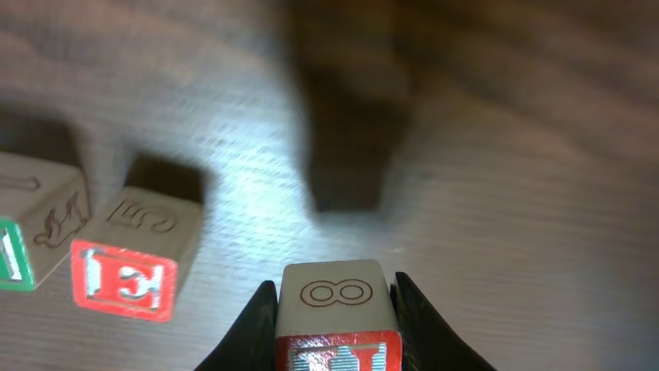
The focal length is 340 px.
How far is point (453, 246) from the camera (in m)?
0.137
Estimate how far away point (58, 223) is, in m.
0.108
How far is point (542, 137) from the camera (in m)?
0.114
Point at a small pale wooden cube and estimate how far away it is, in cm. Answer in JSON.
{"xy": [134, 253], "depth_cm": 10.0}
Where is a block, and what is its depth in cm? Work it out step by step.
Location: (337, 333)
Edges: (278, 315), (394, 315)
Size in the image = 394 − 278 = 116 px
True size ≈ 2.8 cm
Depth = focal length × true size / size in the image = 340 × 2.8 / 116 = 8.2 cm
